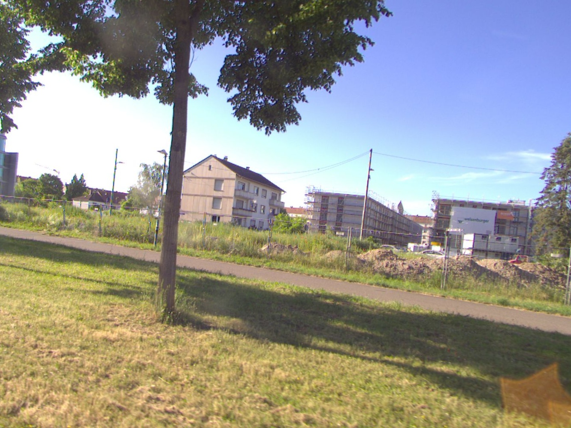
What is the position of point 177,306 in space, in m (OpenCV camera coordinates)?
(-1.93, 1.60, 7.33)

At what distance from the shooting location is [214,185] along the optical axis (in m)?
67.1

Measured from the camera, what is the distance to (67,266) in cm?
1130

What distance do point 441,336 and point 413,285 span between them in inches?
285

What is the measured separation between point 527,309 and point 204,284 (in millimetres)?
9299

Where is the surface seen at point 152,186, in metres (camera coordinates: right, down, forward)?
(-23.72, -4.76, 73.75)

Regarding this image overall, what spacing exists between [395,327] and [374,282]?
6.90 m

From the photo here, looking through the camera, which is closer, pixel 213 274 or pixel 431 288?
pixel 213 274

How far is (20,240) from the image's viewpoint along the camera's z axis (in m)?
18.4

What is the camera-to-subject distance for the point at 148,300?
7093 millimetres

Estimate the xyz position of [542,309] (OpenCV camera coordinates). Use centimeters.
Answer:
(732, 266, 1293)

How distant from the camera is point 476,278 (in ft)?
59.0

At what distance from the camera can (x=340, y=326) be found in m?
7.68

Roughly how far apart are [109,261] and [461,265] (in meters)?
14.1

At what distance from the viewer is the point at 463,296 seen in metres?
14.0

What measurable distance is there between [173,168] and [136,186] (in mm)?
72119

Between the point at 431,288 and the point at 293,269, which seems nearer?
the point at 431,288

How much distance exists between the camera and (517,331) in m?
8.83

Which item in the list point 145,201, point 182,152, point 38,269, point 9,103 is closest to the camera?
point 182,152

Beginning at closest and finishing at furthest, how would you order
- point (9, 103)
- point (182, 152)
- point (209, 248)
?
point (182, 152), point (9, 103), point (209, 248)

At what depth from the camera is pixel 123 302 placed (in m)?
7.57

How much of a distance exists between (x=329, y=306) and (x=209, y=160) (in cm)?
6071

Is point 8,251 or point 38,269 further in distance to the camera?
point 8,251
